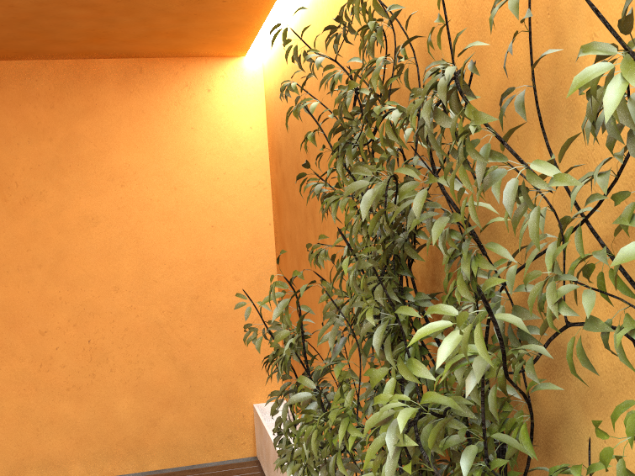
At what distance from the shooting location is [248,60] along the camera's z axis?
555cm

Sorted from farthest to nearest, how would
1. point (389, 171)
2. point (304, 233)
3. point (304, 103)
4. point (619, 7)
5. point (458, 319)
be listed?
1. point (304, 233)
2. point (304, 103)
3. point (389, 171)
4. point (619, 7)
5. point (458, 319)

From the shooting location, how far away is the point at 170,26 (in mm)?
4542

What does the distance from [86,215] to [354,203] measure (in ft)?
12.1

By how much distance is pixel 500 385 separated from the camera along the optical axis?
62.1 inches

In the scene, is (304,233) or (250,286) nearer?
(304,233)

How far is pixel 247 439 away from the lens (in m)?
5.63

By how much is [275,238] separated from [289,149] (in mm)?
1026

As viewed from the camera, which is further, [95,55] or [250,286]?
[250,286]

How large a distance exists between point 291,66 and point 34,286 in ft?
7.95

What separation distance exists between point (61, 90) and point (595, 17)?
4.53 m

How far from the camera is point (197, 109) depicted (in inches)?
216

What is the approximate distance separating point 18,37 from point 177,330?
7.39 feet

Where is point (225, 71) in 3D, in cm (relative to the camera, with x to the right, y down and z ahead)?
(-67, -122, 552)

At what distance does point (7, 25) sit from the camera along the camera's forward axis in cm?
430

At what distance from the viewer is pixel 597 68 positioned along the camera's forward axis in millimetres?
935

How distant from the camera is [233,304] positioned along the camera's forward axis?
5.58 meters

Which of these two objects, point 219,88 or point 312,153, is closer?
point 312,153

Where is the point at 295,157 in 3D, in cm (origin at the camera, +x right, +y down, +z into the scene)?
(-13, -49, 457)

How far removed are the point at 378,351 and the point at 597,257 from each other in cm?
45

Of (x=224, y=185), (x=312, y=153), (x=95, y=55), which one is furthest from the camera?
(x=224, y=185)

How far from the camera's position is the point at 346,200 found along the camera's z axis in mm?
2265

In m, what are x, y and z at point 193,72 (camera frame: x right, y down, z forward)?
(-0.90, -1.20, 5.47)
